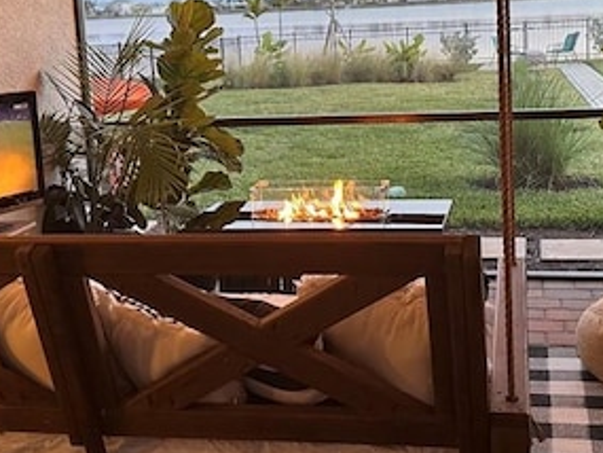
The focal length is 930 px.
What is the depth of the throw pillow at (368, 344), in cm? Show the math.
Edges: (297, 294), (426, 294)
True size ~ 30.1 cm
Size in the image = 426 - 297 = 129 px
Depth = focal length * true size / size in the image = 930 * 30.1 / 129 = 217.0 cm
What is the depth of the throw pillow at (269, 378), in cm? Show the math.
Edges: (267, 298), (268, 402)
True size ~ 25.2 cm
Size in the image = sqrt((268 - 267)**2 + (402 - 298)**2) = 104 px
Depth = focal length * true size / size in the image = 930 * 25.2 / 104 = 225.3 cm
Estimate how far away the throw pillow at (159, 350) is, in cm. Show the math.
Edges: (91, 284), (243, 400)
True size ~ 47.1 cm
Size in the image = sqrt((243 - 91)**2 + (400 - 284)**2) = 191 px
Depth = focal length * true size / size in the image = 930 * 47.1 / 191 = 229.3 cm
